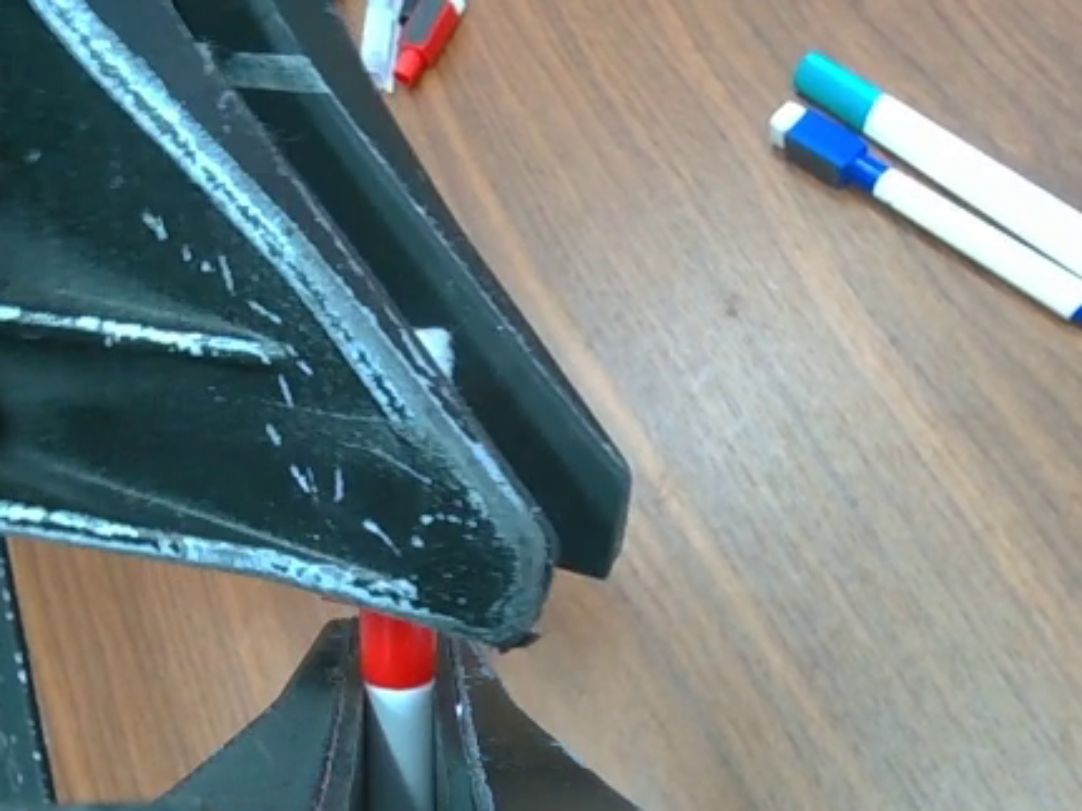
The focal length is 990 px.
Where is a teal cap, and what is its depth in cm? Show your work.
Location: (824, 81)
Endpoints: (799, 67), (870, 110)
Apparent size = sqrt((870 - 799)^2 + (110 - 67)^2) = 83 px
Real size ≈ 2.7 cm
Depth = focal length * real size / apparent size = 990 * 2.7 / 83 = 32.2 cm
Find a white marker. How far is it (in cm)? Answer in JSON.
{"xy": [1030, 212], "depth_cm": 27.4}
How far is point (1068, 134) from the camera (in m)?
0.286
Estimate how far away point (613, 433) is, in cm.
31.2
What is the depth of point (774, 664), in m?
0.275
